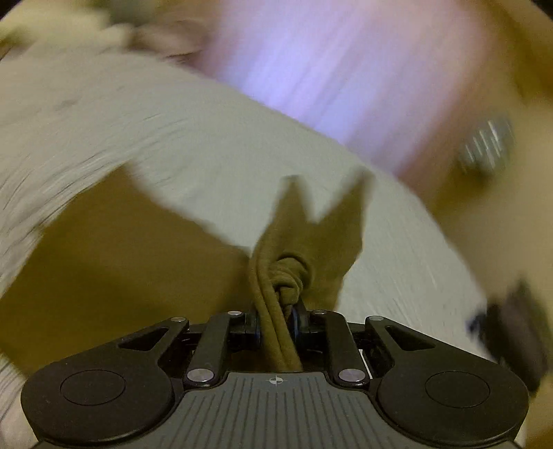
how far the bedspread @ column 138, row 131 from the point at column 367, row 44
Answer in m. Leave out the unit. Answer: 1.671
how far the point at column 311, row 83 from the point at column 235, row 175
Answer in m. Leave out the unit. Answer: 1.418
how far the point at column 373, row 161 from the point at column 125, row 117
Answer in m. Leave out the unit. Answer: 1.737
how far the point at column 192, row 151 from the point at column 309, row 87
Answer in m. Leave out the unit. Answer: 1.401
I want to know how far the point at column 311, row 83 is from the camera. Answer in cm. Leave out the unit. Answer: 154.3
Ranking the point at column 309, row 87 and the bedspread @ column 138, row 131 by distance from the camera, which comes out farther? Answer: point at column 309, row 87
